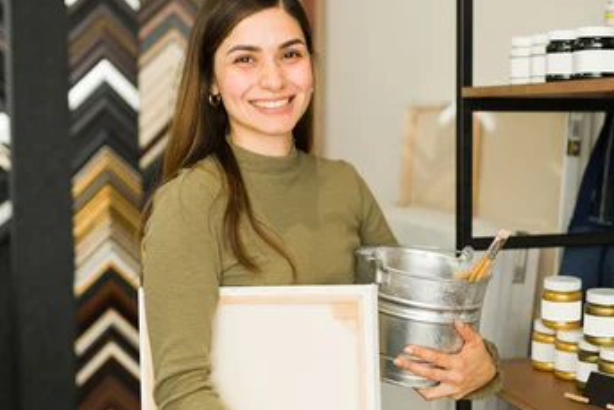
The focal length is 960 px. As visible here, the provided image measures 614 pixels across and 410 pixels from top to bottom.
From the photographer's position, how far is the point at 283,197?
1.48m

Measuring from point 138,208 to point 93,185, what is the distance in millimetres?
203

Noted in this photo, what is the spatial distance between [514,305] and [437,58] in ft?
3.17

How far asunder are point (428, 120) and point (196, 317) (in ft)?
5.59

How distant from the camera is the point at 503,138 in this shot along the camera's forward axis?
2360 millimetres

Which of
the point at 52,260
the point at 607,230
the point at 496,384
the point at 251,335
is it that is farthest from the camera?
the point at 52,260

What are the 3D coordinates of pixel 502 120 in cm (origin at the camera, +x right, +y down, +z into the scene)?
(49, -21, 238)

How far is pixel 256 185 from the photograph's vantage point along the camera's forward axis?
4.80ft

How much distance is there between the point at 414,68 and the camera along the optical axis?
9.63ft

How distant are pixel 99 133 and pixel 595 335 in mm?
2588

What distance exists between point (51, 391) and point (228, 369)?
8.86 feet

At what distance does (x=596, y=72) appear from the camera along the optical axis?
1.52 metres

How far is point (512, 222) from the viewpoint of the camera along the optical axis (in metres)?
2.30

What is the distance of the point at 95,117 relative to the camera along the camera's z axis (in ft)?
12.5

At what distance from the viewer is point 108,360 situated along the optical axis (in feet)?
12.8

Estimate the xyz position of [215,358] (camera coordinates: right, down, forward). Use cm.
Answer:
(-12, 21, 133)

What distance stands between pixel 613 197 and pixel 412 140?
1.07m

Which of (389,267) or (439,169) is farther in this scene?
(439,169)

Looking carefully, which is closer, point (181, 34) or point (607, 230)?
point (607, 230)

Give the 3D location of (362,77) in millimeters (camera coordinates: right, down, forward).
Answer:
(196, -446, 3384)

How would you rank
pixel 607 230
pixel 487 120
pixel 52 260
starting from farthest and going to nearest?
pixel 52 260 → pixel 487 120 → pixel 607 230

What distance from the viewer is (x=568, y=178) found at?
2.05m
